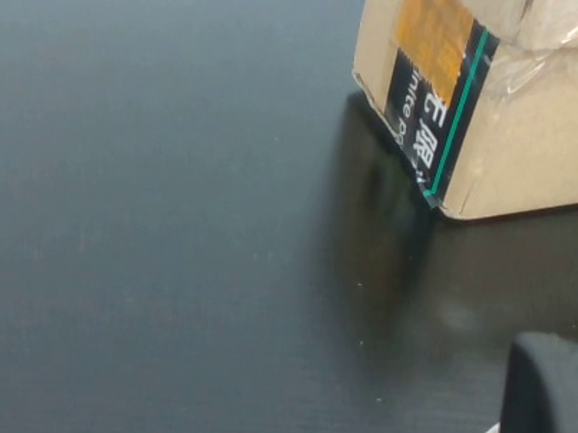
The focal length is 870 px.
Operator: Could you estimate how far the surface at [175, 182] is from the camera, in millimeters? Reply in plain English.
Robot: The surface at [175, 182] appears at a camera distance of 346 millimeters.
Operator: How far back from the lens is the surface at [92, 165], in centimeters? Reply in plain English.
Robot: From where the picture was taken, the surface at [92, 165] is about 34.7 centimeters away.
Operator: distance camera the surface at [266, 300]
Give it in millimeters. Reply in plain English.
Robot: In this image, the depth of the surface at [266, 300] is roughly 303 millimeters.
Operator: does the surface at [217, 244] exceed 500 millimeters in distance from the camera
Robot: No.
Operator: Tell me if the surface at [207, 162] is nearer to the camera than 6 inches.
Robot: No.
